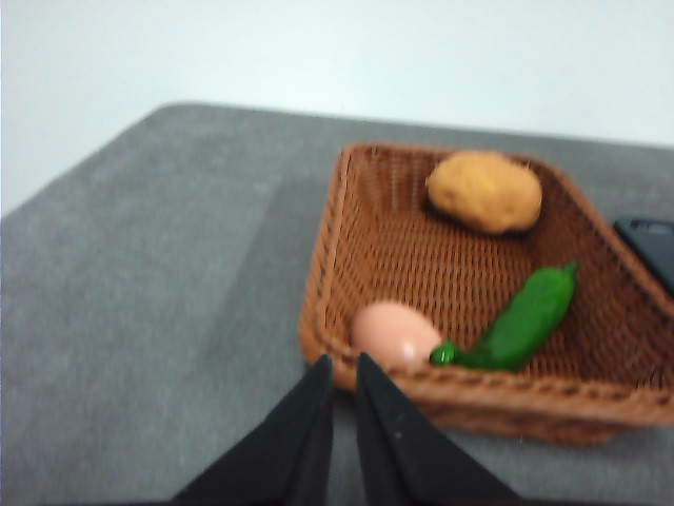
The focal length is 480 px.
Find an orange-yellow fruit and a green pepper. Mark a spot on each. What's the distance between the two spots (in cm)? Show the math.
Orange-yellow fruit: at (486, 191), depth ≈ 37.7 cm
Green pepper: at (521, 322), depth ≈ 27.3 cm
Difference in the image plane ≈ 8.9 cm
Depth difference = 37.7 − 27.3 = 10.4 cm
Straight-line distance = √(difference in the image plane² + depth difference²) = √(8.9² + 10.4²) = 13.7 cm
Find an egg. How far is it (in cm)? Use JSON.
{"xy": [393, 335], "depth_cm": 24.4}
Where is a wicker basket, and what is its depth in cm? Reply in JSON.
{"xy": [391, 247], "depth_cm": 38.9}
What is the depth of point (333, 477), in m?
0.226
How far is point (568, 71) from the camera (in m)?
0.670
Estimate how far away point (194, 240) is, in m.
0.388
